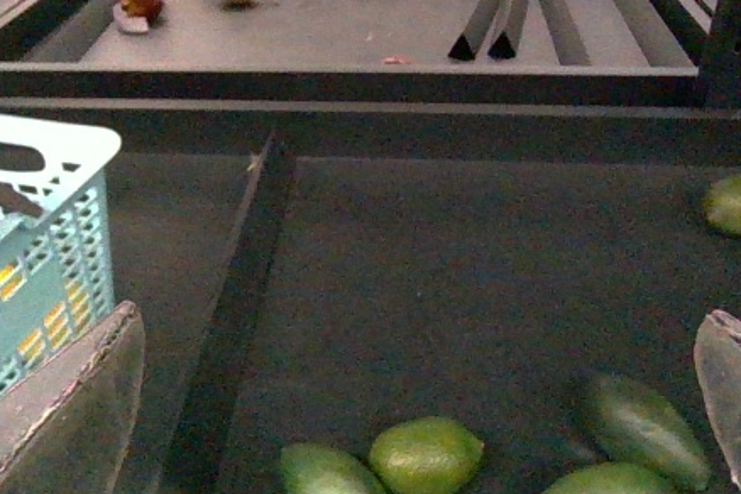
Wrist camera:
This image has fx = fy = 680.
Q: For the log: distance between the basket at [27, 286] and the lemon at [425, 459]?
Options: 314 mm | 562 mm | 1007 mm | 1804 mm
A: 314 mm
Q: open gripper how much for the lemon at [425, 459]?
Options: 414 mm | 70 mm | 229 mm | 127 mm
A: 70 mm
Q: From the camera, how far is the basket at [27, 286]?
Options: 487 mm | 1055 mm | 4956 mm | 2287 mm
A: 487 mm
